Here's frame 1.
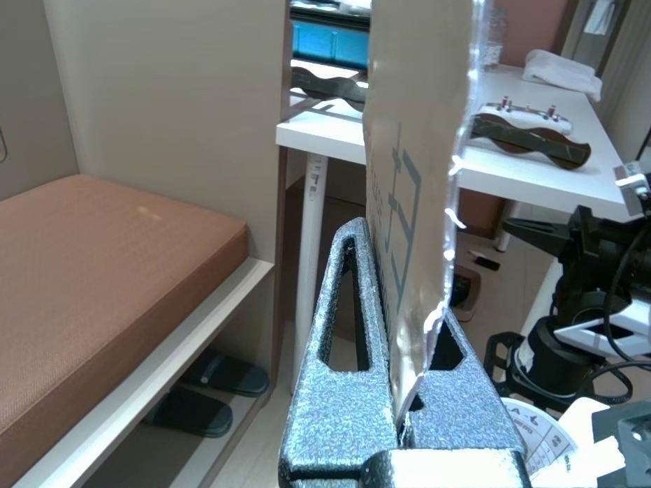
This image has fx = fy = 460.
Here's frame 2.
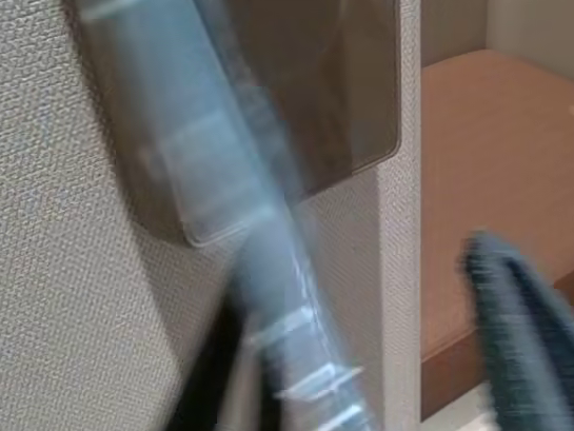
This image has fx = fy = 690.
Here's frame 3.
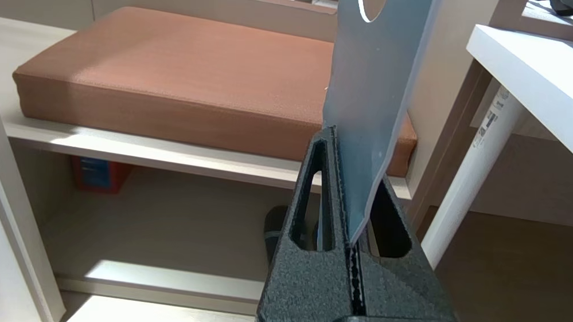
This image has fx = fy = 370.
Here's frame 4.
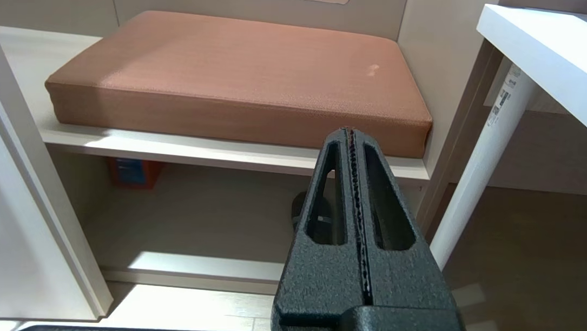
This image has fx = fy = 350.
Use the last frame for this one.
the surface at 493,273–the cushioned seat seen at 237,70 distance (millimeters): 852
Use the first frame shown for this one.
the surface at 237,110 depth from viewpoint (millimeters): 805
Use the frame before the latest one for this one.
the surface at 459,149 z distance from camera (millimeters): 546
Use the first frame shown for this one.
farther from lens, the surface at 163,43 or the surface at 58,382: surface at 163,43
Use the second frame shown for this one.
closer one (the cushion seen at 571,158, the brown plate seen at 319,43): brown plate
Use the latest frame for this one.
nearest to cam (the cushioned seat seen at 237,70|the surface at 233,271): cushioned seat seen at 237,70
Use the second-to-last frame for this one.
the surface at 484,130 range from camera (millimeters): 456
